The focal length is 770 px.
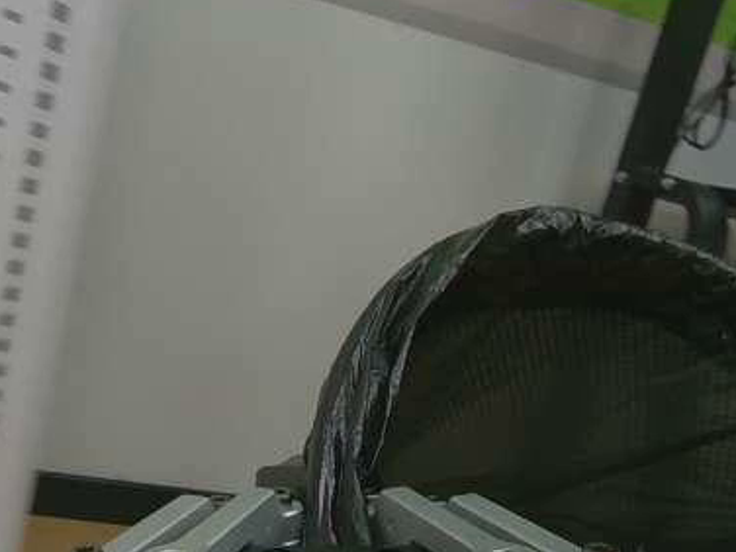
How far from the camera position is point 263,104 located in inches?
35.46

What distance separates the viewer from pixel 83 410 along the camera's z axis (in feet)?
2.990

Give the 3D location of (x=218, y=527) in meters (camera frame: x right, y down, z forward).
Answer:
(-0.032, 0.054, 0.160)

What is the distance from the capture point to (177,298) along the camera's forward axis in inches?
36.18

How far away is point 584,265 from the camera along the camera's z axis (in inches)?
10.91

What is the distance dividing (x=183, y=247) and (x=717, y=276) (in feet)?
2.353

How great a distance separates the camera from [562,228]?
10.39 inches

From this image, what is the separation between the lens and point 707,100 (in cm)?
109.1

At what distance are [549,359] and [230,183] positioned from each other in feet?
2.213

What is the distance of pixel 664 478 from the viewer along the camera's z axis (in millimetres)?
289

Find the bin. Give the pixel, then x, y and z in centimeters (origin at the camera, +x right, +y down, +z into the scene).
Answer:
[627, 388], at (9.4, 4.1, 29.2)

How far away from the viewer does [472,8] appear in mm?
956

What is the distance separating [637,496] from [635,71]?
86.4 centimetres

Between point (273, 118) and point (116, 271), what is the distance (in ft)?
0.849

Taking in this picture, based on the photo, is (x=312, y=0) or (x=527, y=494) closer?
(x=527, y=494)

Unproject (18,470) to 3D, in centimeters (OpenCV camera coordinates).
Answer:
(-18.9, 10.6, 39.6)

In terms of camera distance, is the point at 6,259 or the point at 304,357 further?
the point at 304,357

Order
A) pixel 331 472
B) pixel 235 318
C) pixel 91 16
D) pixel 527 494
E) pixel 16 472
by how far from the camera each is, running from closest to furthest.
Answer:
pixel 331 472 → pixel 527 494 → pixel 91 16 → pixel 16 472 → pixel 235 318
